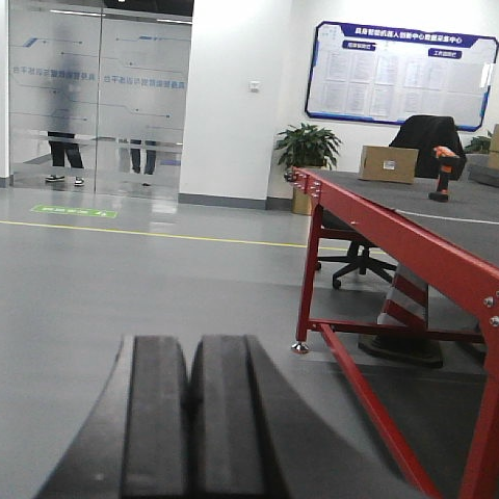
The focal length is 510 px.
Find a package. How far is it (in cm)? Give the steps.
Position in the image: (382, 163)
Edge pixels: (361, 161), (414, 166)
Size in the image = √((414 − 361)² + (166 − 161)²) = 53 px
True size ≈ 23.6 cm
Distance from the camera = focal length × true size ÷ size in the image = 510 × 23.6 ÷ 53 = 227.1 cm
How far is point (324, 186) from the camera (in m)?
2.041
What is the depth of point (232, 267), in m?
3.267
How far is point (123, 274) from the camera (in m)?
2.966
